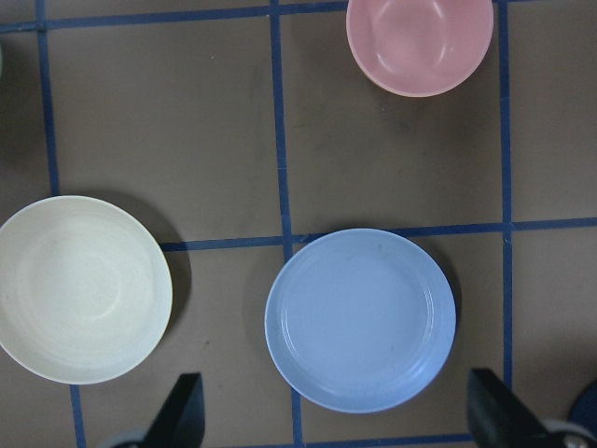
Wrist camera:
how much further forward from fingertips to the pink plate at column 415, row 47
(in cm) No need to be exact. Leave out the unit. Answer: 31
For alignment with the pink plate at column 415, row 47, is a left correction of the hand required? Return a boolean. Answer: false
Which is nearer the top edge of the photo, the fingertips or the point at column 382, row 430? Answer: the fingertips
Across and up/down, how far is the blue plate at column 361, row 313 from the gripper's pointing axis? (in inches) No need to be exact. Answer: 2 to the right and 3 down
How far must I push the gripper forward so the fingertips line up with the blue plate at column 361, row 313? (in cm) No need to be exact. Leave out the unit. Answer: 31
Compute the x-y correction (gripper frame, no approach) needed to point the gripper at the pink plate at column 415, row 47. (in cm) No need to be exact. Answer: 11 to the right and 22 up
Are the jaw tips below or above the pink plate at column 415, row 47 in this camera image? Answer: below
